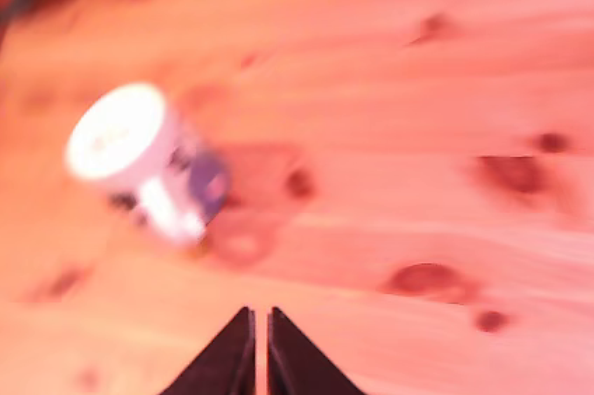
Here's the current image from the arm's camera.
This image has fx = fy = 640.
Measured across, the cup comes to 0.07 m.
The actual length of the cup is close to 0.11 m.
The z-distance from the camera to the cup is 0.39 m.
